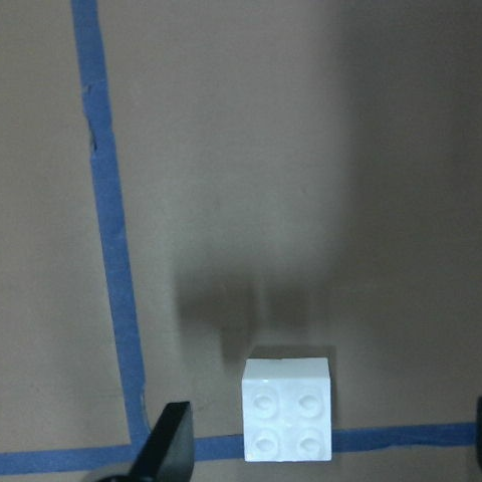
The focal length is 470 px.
For the TCP to aim directly at the block, the required in-plane correction is 1.5 cm to the left and 0.2 cm up.
Moving straight along its axis, the tool tip reaches the level of the block after 0.9 cm.
